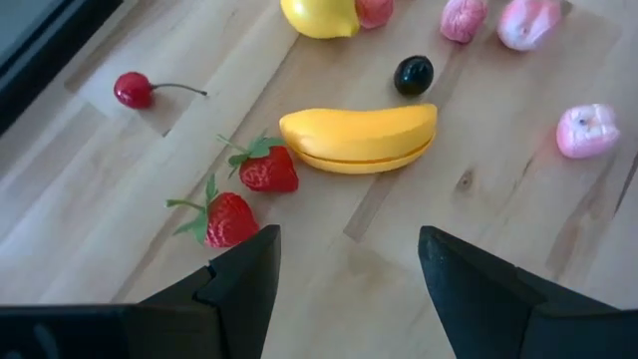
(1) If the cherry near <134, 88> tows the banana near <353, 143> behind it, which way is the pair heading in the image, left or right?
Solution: Left.
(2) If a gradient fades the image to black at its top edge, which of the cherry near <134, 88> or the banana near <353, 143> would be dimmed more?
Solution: The cherry.
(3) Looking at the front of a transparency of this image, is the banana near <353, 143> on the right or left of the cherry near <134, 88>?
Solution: Right.
